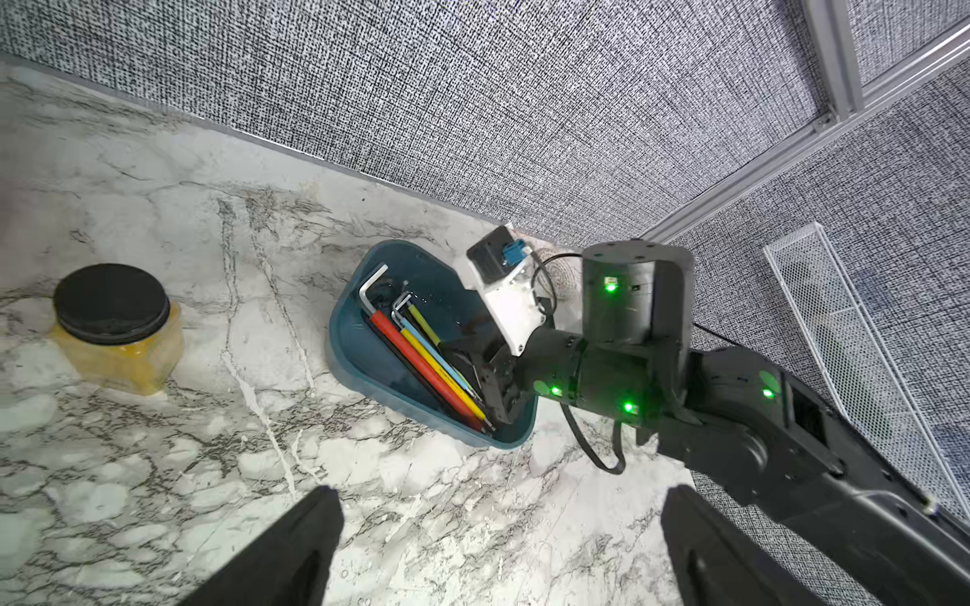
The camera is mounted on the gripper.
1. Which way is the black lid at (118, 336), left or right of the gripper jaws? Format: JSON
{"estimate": "left"}
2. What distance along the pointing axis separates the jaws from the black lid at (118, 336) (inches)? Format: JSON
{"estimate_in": 3.8}
